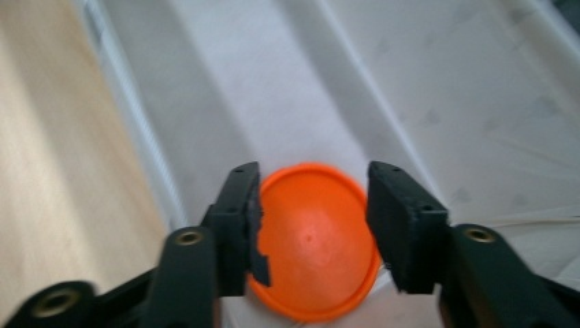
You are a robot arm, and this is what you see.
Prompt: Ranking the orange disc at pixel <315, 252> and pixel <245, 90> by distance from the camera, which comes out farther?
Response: pixel <245, 90>

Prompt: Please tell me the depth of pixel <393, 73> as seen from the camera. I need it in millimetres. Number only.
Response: 350

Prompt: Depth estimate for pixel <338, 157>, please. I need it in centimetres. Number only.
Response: 34.5

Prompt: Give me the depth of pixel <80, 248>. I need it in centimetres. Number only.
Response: 26.0

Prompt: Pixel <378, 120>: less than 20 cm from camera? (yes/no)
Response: No.

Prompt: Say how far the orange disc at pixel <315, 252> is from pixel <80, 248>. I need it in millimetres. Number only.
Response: 211

